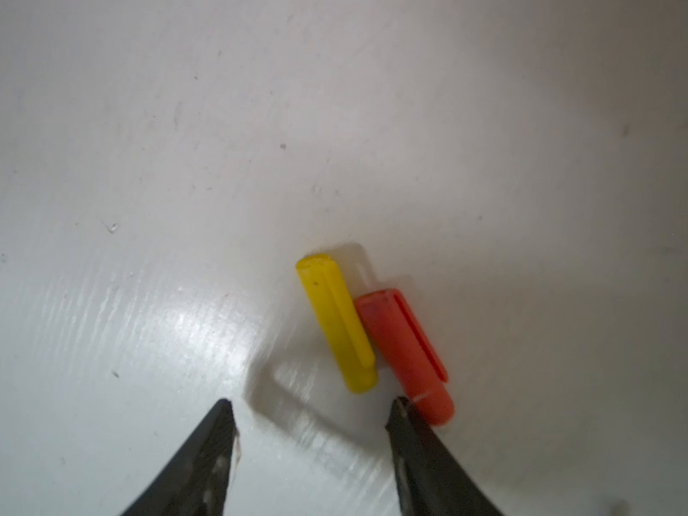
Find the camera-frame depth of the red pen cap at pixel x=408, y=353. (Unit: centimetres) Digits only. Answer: 8.6
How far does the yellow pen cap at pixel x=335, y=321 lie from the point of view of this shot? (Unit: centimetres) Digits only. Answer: 8.8
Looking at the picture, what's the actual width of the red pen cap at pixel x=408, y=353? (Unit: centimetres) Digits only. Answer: 1.5
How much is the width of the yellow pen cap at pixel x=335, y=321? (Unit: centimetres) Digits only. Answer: 1.2
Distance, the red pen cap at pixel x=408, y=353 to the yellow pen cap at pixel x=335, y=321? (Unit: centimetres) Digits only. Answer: 2.3
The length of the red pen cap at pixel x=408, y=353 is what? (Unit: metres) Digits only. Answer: 0.043
